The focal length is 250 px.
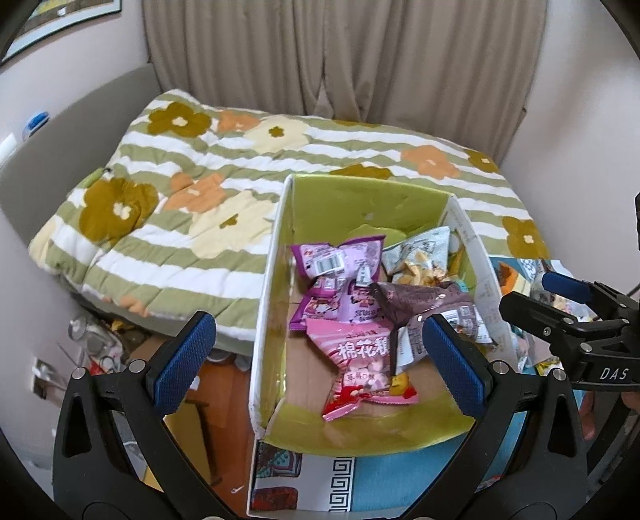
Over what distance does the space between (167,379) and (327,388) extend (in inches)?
9.77

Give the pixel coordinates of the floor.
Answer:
(228, 413)

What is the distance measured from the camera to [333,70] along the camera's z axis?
3.122ft

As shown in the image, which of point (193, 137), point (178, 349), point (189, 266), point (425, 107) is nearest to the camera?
point (178, 349)

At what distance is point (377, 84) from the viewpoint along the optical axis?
1042 millimetres

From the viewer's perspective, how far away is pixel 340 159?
92.3 cm

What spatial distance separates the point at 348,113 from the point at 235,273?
3.273 feet

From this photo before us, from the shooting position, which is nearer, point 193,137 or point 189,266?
point 189,266

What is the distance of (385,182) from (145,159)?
884mm

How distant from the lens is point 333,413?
8.85 inches

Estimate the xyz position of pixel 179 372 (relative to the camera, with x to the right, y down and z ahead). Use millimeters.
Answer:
(-53, 48, 73)

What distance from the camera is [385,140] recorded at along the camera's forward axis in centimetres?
101.0

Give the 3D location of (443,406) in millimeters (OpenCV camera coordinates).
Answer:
(142, 185, 215)

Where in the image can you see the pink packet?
[360, 360]

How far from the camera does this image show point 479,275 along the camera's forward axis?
0.27 meters

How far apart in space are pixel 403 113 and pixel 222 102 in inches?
39.21

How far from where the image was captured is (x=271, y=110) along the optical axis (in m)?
1.18

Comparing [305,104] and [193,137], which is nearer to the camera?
[193,137]

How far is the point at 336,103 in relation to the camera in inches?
43.28
